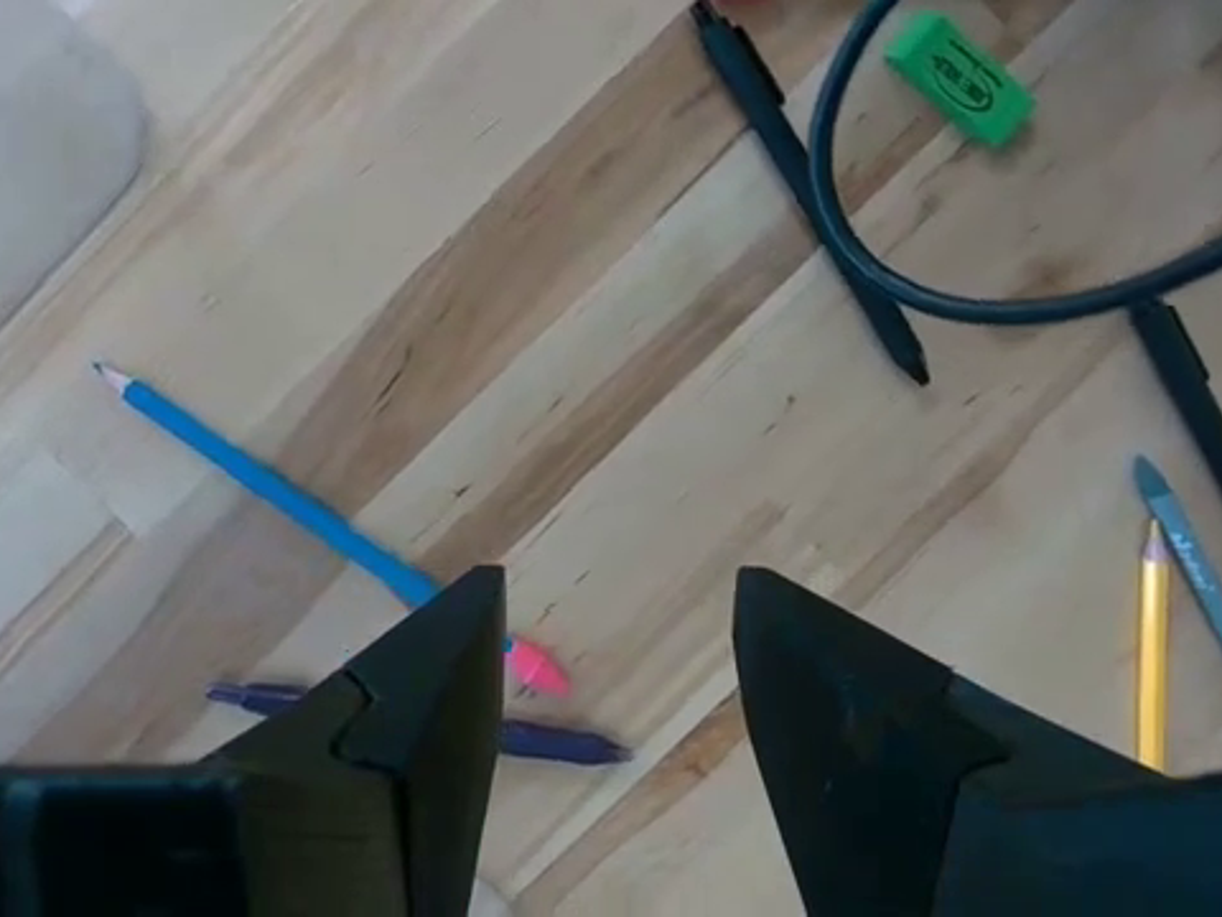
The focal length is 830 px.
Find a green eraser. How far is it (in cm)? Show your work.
Position in the image: (968, 85)
Edges: (938, 103), (984, 52)
Size in the image = sqrt((984 - 938)^2 + (103 - 52)^2) = 69 px
Physical size ≈ 2.3 cm
Depth = focal length * physical size / size in the image = 830 * 2.3 / 69 = 27.7 cm
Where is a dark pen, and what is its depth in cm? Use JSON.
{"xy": [731, 49], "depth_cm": 26.9}
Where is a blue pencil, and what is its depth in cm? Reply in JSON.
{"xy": [533, 663], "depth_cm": 28.0}
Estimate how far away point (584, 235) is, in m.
0.277
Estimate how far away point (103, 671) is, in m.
0.280
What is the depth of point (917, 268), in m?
0.280
